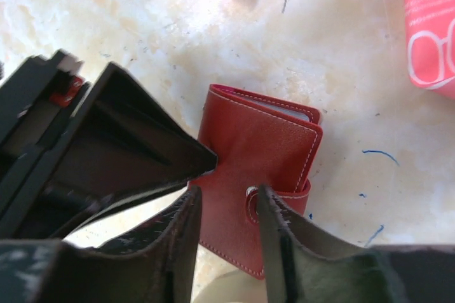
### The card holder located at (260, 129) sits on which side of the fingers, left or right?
right

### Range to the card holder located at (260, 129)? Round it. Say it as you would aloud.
six inches

